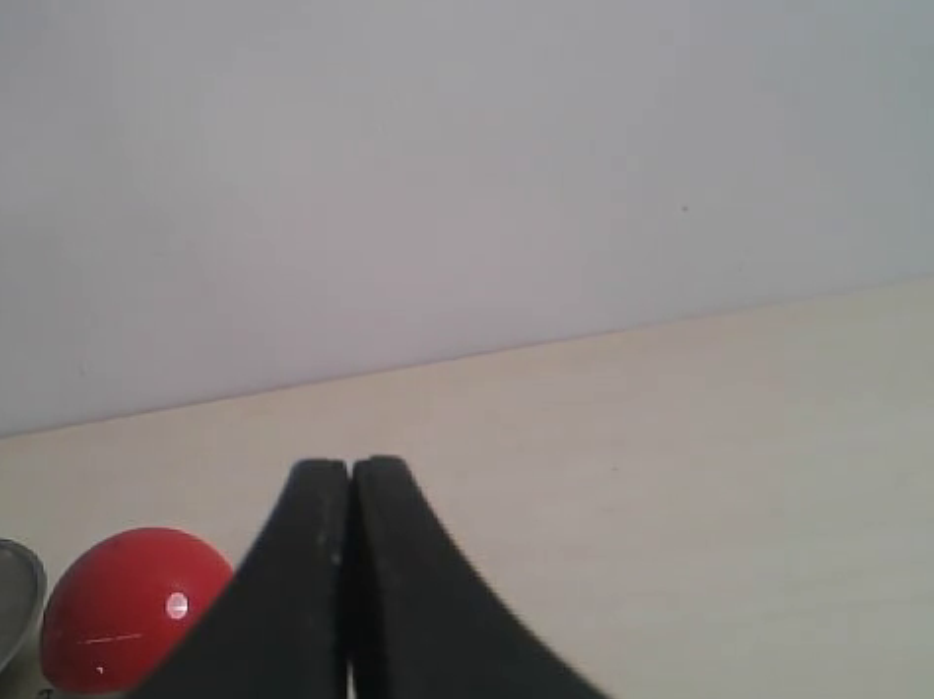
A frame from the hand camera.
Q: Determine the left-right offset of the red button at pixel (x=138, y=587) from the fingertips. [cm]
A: 8.4 cm to the left
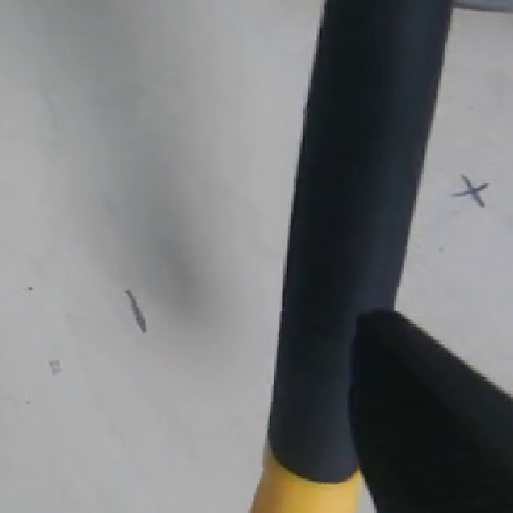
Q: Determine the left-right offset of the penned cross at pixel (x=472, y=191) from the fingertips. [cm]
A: 8.5 cm to the right
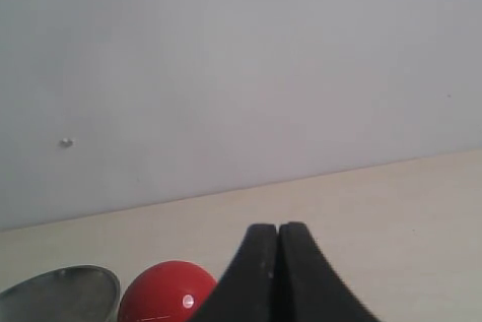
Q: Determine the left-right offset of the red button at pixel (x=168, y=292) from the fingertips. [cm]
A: 8.4 cm to the left
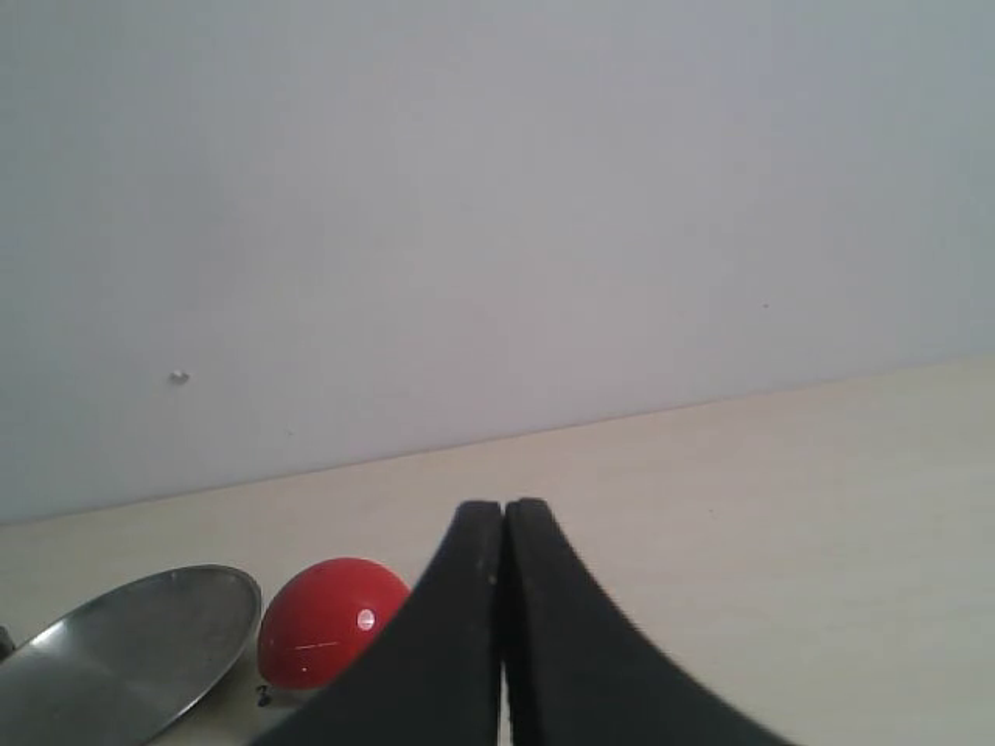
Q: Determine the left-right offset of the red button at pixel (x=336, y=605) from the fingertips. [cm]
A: 8.4 cm to the left
